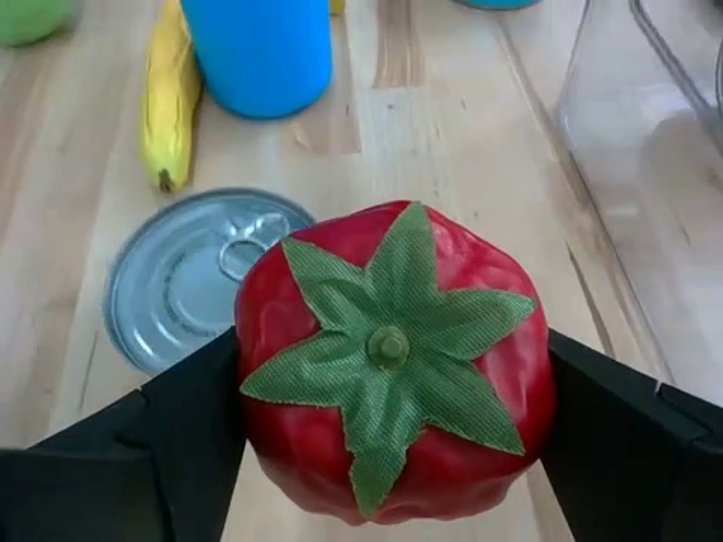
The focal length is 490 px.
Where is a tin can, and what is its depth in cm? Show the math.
Pixel: (192, 250)
Opposite edges: (123, 354), (253, 190)
Span in the image = √((253 − 123)² + (354 − 190)²) = 209 px
Physical span ≈ 8.1 cm
Distance = focal length × physical span ÷ span in the image = 490 × 8.1 ÷ 209 = 19.0 cm
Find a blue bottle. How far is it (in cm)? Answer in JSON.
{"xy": [262, 38], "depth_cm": 22.6}
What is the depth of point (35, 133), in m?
0.27
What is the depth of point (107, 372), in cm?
19.8
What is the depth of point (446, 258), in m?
0.08
